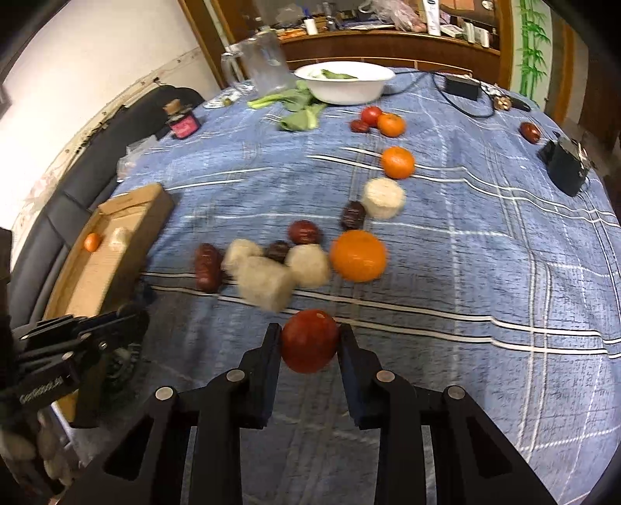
- closer to camera: the surface at (454,375) or the surface at (221,337)? Answer in a sentence.
- The surface at (454,375) is nearer the lens.
- I wonder if the surface at (257,453) is further away from the camera than the surface at (169,147).
- no
- Depth estimate for the surface at (332,338), please. (in cm) Answer in a sentence.
- The camera is 10.7 centimetres from the surface at (332,338).
- Estimate, in the real 3D scene, the distance from the surface at (169,147) to the surface at (257,453). (in cm) Tell me briefly.
- ~54.6 centimetres
